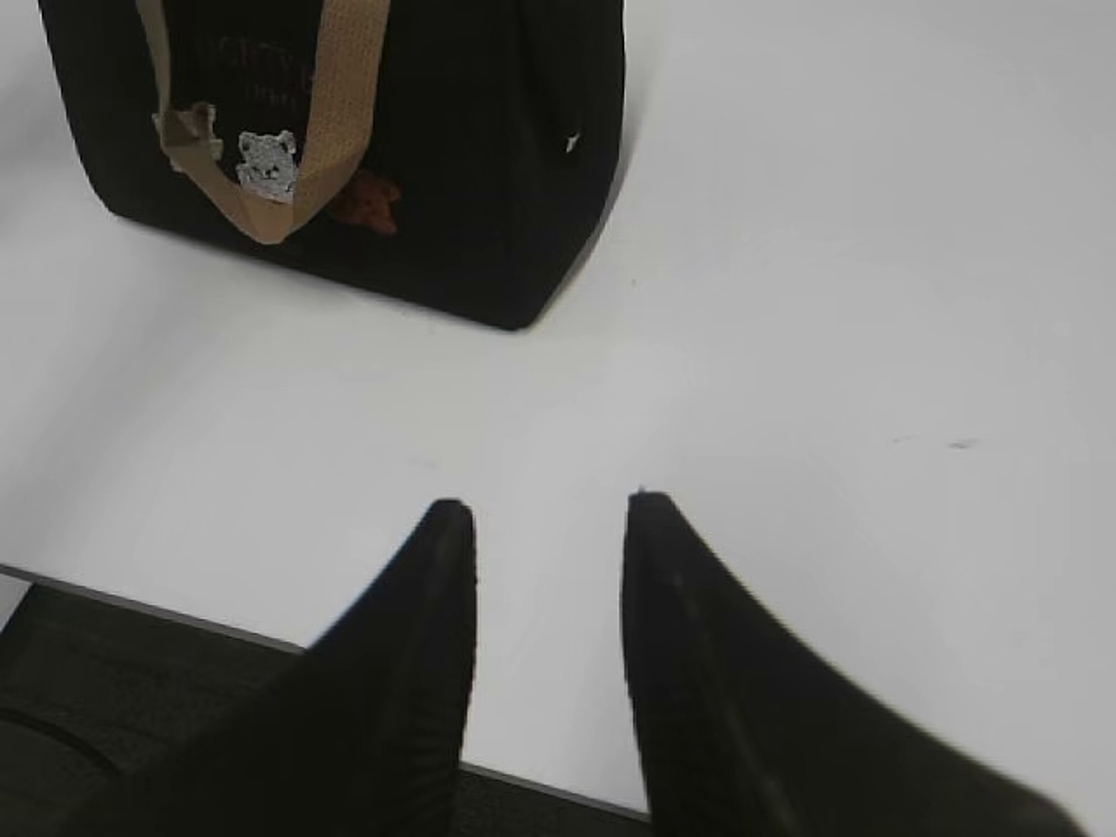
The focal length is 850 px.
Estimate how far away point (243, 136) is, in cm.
39.2
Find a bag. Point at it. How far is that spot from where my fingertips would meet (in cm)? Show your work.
Where the fingertips would meet: at (553, 566), depth ~ 12.1 cm
Bag: at (487, 190), depth ~ 37.0 cm
Ahead = object depth - fingertip depth = 37.0 - 12.1 = 24.9 cm
Right of the fingertips ~ -3.1 cm
Down from the fingertips ~ -11.0 cm
Total distance = sqrt(ahead**2 + right**2 + down**2) = sqrt(24.9**2 + (-3.1)**2 + (-11.0)**2) = 27.4 cm
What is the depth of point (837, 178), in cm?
47.5
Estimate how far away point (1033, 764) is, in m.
0.309
